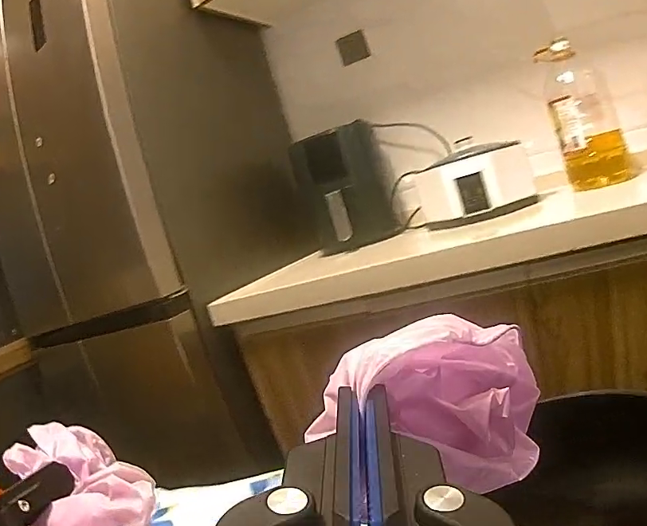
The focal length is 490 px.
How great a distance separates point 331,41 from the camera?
1.37 m

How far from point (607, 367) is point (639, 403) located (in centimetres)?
46.6

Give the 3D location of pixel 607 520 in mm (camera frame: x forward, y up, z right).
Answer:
(332, -222, 244)

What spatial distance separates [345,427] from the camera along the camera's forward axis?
10.7 cm

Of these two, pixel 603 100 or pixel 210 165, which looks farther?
pixel 210 165

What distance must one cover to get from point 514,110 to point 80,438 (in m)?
1.25

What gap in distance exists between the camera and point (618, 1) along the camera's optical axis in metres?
0.98

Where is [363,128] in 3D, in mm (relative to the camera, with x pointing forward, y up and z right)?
(1229, 345, 100)

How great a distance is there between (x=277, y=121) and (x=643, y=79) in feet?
3.44

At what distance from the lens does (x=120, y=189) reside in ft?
3.02

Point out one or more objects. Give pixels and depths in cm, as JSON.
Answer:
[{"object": "black bin", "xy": [625, 465], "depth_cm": 32.1}]

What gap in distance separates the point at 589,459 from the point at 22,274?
4.498ft

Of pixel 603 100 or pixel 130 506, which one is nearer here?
pixel 130 506

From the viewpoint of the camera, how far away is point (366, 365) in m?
0.13

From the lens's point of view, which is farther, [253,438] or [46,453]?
[253,438]

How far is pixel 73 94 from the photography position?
92.7 centimetres

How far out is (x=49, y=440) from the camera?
0.22 metres

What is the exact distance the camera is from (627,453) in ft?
1.05
